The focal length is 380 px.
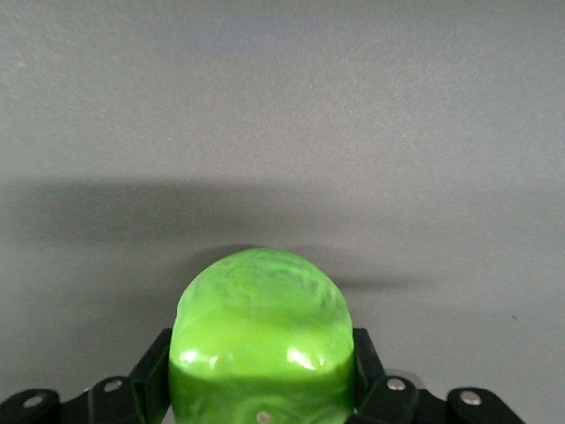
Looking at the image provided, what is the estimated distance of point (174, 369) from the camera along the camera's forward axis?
0.127 metres

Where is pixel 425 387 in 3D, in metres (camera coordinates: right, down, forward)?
(0.076, 0.093, 0.201)

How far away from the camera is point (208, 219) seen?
179 mm

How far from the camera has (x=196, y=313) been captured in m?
0.128

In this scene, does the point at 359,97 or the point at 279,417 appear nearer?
the point at 279,417

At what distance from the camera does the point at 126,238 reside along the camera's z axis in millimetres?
179

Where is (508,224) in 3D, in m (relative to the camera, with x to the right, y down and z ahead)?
(0.110, 0.006, 0.185)

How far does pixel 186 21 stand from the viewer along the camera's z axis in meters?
0.163

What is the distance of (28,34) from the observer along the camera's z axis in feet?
0.528

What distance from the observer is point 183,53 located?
0.541ft

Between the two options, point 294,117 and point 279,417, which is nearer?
point 279,417

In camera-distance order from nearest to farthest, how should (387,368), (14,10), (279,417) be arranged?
(279,417), (14,10), (387,368)

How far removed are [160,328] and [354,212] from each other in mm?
112

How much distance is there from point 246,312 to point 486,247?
0.428ft

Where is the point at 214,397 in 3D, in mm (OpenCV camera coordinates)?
(-21, 58, 118)

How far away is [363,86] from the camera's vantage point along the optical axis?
0.170 meters

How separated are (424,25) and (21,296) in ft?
0.742

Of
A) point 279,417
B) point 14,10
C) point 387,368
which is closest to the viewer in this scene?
point 279,417

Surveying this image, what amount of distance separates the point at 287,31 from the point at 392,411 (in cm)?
14.9

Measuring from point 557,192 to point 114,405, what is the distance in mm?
206

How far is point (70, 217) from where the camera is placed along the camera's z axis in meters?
0.177

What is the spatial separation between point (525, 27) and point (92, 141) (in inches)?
7.84

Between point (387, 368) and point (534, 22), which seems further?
point (387, 368)
